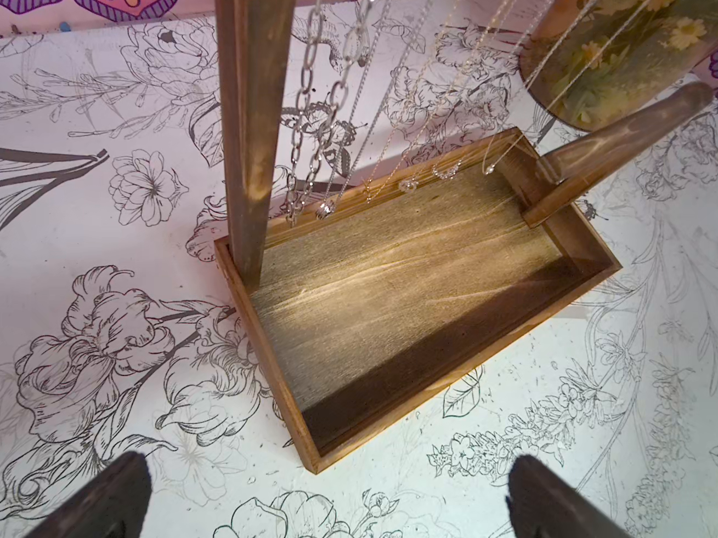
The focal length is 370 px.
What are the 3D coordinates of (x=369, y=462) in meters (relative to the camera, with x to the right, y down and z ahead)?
(0.006, 0.123, 0.253)

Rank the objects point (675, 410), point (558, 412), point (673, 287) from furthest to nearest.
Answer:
point (673, 287) > point (675, 410) > point (558, 412)

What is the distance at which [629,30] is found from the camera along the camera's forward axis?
36.4 cm

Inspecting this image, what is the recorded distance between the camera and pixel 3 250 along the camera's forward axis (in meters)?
0.23

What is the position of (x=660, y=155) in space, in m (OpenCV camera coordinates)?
(0.365, -0.130, 0.479)

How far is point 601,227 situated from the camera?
40.3cm

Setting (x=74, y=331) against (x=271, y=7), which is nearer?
(x=271, y=7)

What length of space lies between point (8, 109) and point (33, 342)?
18.2 cm

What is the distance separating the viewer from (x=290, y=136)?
1.096 feet

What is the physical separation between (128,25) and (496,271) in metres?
0.40

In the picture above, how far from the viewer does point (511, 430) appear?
0.29m

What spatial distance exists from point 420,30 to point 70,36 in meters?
0.36

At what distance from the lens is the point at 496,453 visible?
282mm

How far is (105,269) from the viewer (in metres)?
0.25

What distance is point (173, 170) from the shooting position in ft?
0.95

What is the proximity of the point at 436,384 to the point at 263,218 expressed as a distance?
0.15 metres

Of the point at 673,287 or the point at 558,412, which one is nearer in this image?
the point at 558,412

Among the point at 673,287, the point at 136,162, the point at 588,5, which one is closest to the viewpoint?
the point at 136,162

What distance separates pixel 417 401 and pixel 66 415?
21.6 centimetres

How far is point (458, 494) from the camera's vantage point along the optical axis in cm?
26.4

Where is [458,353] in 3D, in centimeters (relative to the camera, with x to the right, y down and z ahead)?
(7.6, 6.2, 29.8)

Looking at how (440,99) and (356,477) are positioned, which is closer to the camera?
(356,477)

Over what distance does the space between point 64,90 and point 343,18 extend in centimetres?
28.6
